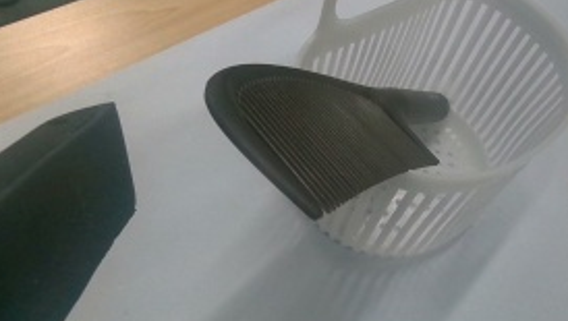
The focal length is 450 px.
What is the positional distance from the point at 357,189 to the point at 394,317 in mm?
129

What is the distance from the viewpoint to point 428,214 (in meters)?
0.181

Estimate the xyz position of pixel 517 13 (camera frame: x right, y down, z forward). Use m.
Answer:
(0.119, -0.075, 0.219)

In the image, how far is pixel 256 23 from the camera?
1.070 feet

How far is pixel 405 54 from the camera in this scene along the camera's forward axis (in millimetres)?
243

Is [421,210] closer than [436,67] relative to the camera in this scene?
Yes

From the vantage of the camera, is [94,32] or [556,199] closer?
[556,199]

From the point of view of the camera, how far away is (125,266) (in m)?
0.221

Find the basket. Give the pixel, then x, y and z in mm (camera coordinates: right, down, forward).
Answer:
(496, 69), at (118, -51, 239)

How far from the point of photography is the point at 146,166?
0.828 feet

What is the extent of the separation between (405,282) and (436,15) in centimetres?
14.1

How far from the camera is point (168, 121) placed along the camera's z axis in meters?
0.271

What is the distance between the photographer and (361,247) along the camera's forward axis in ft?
0.735

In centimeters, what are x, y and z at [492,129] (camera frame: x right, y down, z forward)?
(12.3, -1.8, 25.4)

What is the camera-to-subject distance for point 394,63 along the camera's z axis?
0.242 metres

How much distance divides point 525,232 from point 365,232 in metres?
0.109

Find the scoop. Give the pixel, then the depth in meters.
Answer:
[328, 133], 0.127 meters

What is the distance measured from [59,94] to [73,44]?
0.046 meters

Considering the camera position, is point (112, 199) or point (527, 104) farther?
point (527, 104)
